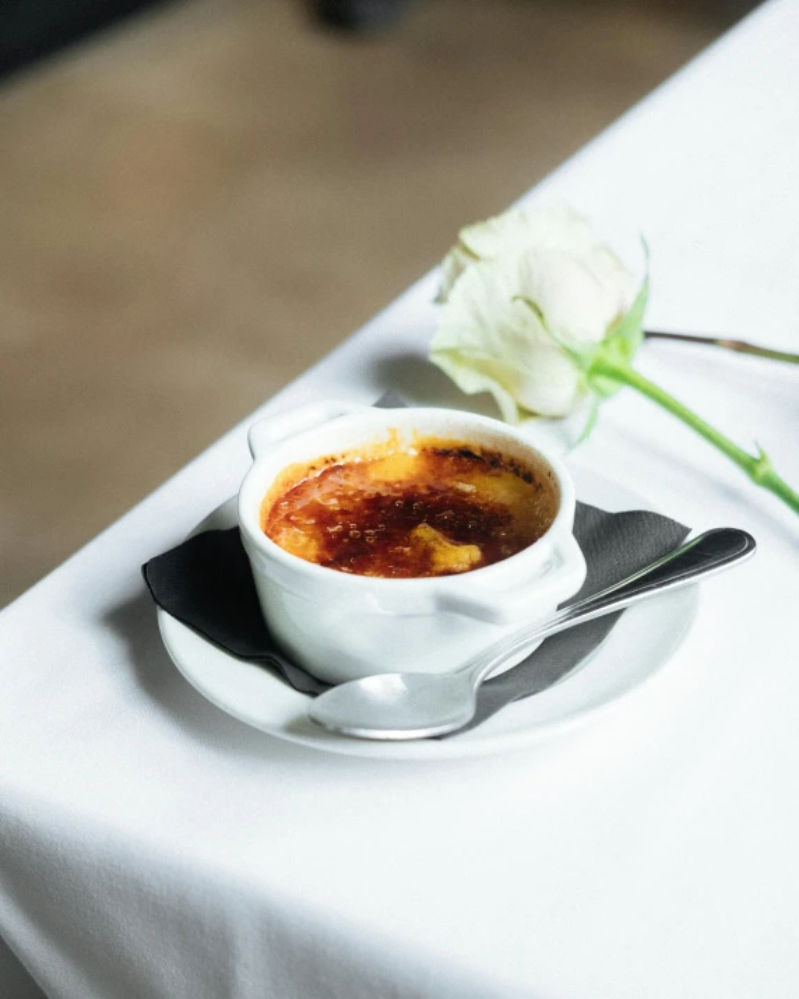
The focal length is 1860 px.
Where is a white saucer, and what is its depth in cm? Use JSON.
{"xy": [506, 725], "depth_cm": 48.4}
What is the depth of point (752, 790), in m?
0.487
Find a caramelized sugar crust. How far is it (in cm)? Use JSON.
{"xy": [412, 513], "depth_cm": 55.5}
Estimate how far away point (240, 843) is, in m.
0.473
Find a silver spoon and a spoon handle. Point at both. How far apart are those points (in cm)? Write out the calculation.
Silver spoon: at (460, 686), depth ~ 48.8 cm
Spoon handle: at (626, 591), depth ~ 52.5 cm
Gap across the image ~ 5.3 cm
Depth gap = 52.5 - 48.8 = 3.7 cm
Total distance = sqrt(gap across the image**2 + depth gap**2) = sqrt(5.3**2 + 3.7**2) = 6.5 cm
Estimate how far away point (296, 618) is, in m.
0.504
